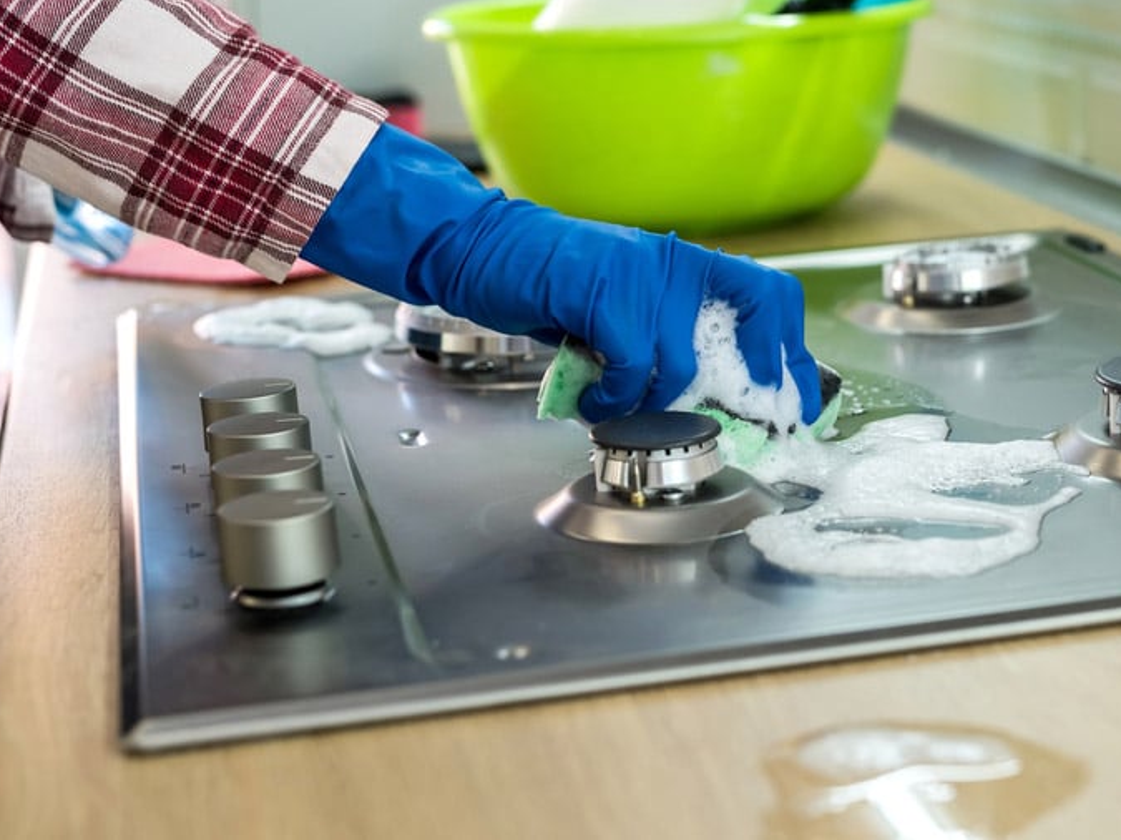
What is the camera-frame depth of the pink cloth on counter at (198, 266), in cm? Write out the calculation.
Edges: (72, 261), (307, 279)
Real size across the line of sight ≈ 16.9 cm
Size in pixels = √((307 − 72)² + (279 − 261)²) = 236 px
Focal length ≈ 1850 px
Distance from the camera = focal length × real size ÷ size in pixels = 1850 × 16.9 ÷ 236 = 132.5 cm
